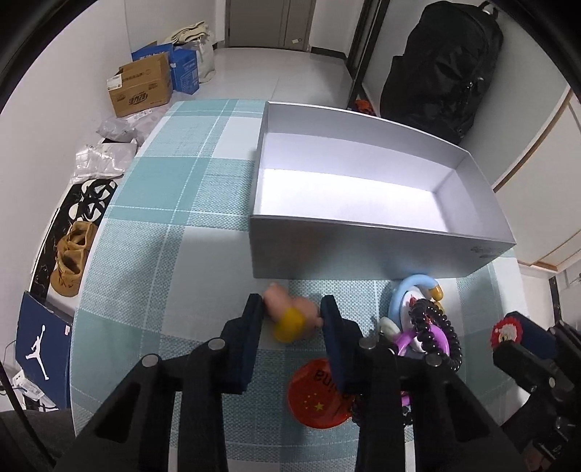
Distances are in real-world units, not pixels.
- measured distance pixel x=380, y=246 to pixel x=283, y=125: 10.3 centimeters
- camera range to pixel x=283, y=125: 13.7 centimeters
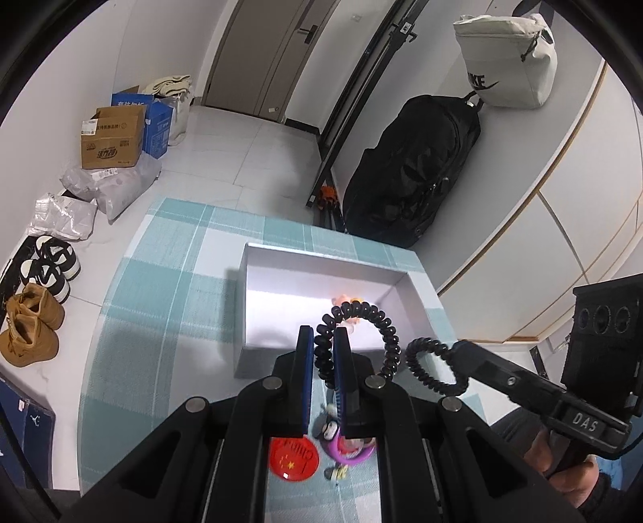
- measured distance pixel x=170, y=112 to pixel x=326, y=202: 95.0 centimeters
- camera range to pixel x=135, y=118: 56.6 centimeters
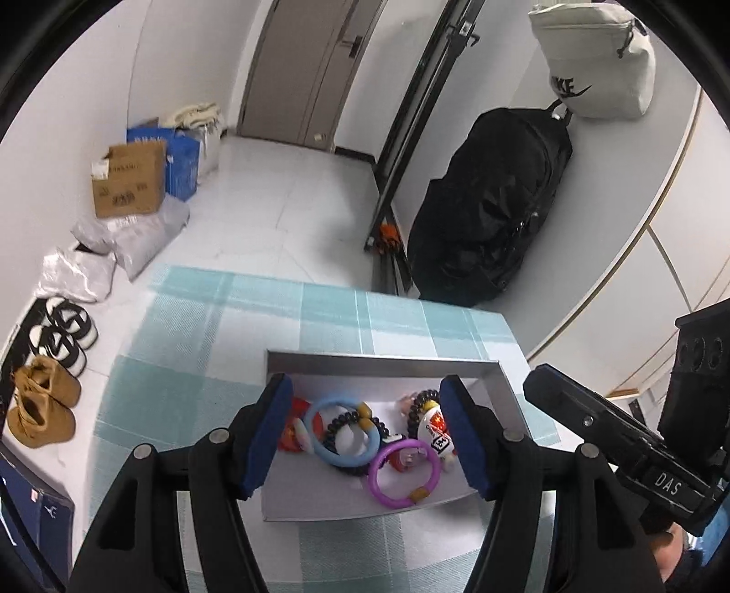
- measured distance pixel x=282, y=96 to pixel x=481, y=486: 246.8 centimeters
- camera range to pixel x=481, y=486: 6.1 centimeters
